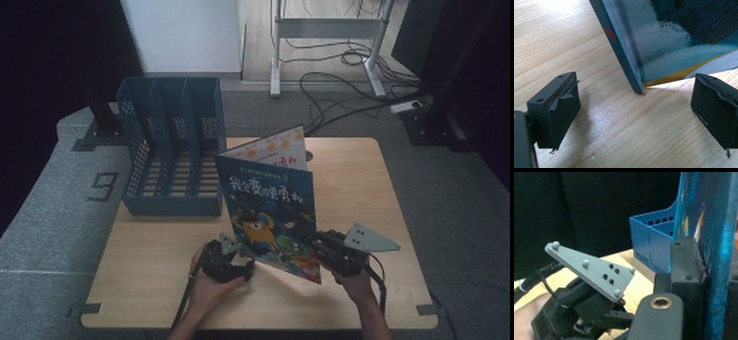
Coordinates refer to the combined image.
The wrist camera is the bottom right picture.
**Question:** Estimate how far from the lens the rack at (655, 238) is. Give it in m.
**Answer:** approx. 0.483 m

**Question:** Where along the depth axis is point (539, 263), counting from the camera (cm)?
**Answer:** approx. 131.8 cm

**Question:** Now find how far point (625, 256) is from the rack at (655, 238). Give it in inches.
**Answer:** approx. 5.8 in

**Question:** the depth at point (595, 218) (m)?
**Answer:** approx. 1.344 m

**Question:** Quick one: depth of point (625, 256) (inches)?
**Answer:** approx. 24.4 in

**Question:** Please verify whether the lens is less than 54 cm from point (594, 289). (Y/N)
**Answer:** Y

